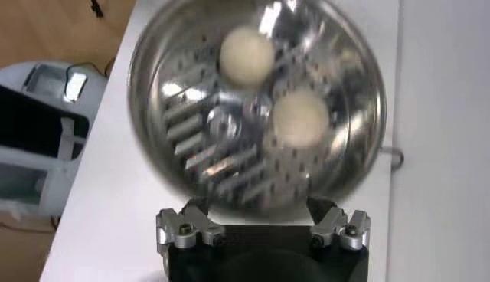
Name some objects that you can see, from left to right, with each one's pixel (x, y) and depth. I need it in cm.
1. white plastic machine: [48, 110]; 83.1 cm
2. silver metal steamer pot: [214, 139]; 33.7 cm
3. white round bun: [247, 57]; 33.0 cm
4. white round bun: [301, 118]; 32.2 cm

